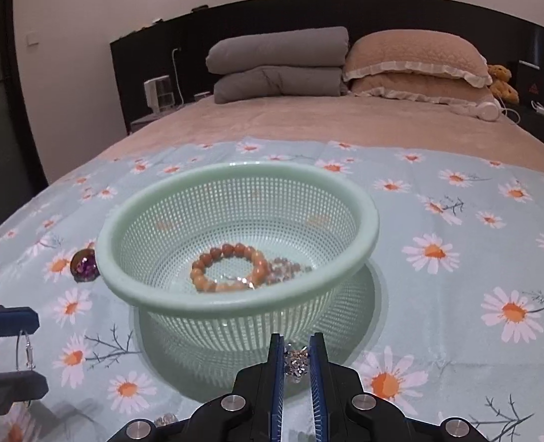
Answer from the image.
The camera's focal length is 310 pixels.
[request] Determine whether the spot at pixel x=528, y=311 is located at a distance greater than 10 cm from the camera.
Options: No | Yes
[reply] Yes
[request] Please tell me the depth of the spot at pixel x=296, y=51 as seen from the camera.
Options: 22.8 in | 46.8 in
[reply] 46.8 in
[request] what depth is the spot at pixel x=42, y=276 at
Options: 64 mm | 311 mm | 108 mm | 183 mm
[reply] 311 mm
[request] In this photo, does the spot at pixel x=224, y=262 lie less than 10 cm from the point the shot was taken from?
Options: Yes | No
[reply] No
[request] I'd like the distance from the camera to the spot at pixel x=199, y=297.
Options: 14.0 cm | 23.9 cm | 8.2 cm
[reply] 14.0 cm
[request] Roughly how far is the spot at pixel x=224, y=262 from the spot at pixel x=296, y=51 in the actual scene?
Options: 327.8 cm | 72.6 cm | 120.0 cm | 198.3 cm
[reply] 120.0 cm
